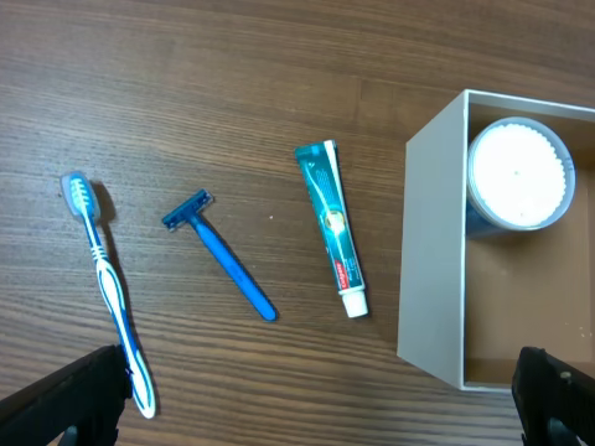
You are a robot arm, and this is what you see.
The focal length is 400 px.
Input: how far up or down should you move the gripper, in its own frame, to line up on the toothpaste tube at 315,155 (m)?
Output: Down 0.023 m.
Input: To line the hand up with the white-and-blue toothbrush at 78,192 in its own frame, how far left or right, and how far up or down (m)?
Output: Left 0.173 m, down 0.033 m.
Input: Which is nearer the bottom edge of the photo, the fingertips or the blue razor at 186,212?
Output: The fingertips.
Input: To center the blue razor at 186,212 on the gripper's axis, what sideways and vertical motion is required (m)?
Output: Left 0.103 m, down 0.054 m.
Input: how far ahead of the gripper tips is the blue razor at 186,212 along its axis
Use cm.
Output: 20.7 cm.
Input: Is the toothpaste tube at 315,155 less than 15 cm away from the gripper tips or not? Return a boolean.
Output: False
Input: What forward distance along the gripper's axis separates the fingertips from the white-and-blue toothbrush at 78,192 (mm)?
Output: 194 mm.
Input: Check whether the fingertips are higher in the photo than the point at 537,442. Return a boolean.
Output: True.
